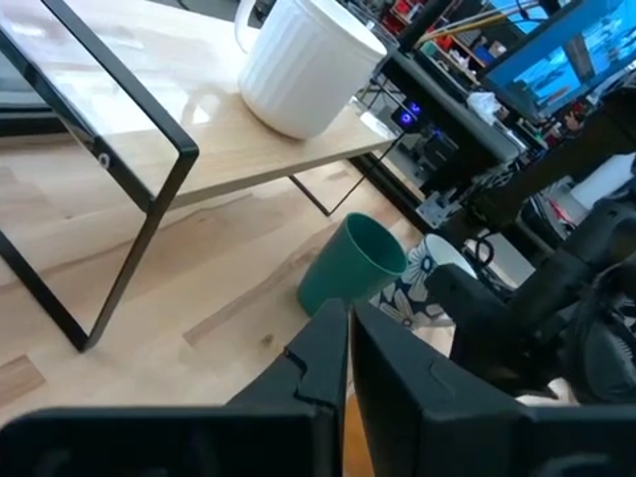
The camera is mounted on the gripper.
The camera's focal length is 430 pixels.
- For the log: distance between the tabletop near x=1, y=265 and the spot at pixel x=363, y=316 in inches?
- 10.5 inches
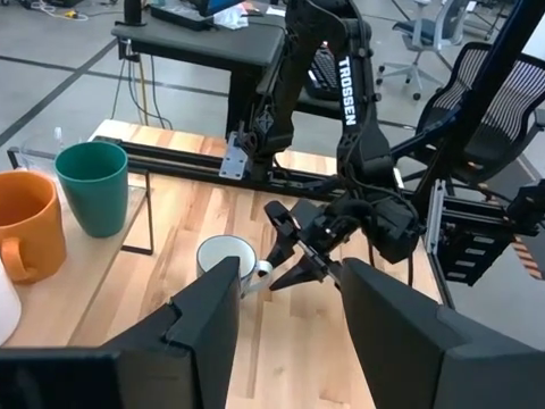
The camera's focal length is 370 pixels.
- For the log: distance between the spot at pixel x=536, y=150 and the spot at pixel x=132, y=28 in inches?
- 119.9 inches
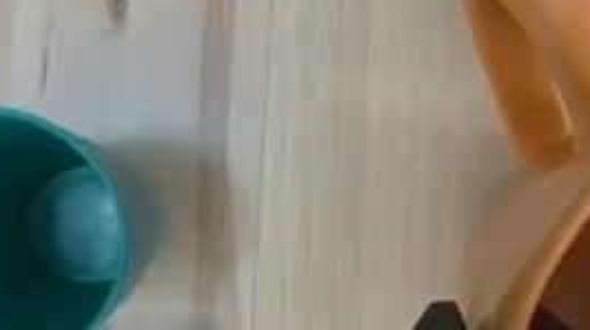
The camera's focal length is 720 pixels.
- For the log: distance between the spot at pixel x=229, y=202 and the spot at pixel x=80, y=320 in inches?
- 3.3 inches
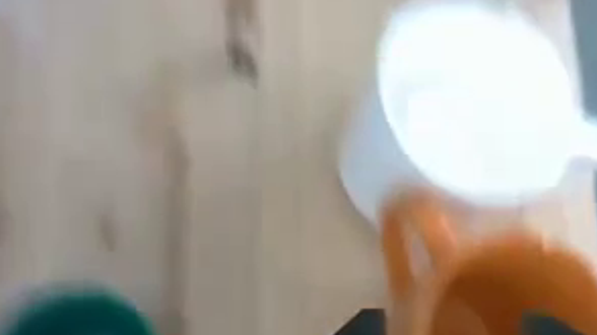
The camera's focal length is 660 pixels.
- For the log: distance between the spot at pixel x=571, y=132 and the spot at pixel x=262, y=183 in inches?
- 5.8 inches
